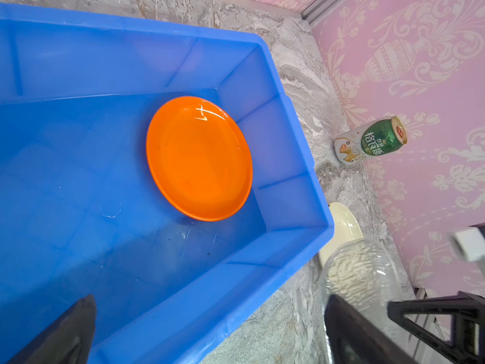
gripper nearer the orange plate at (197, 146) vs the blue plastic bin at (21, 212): blue plastic bin
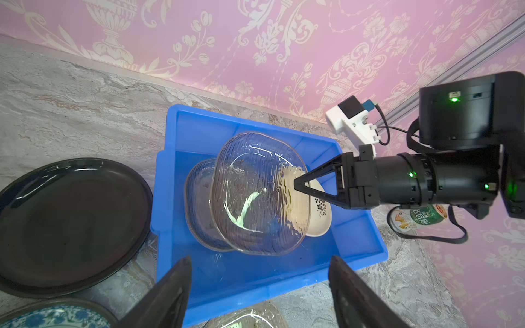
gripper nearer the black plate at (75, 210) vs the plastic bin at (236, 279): plastic bin
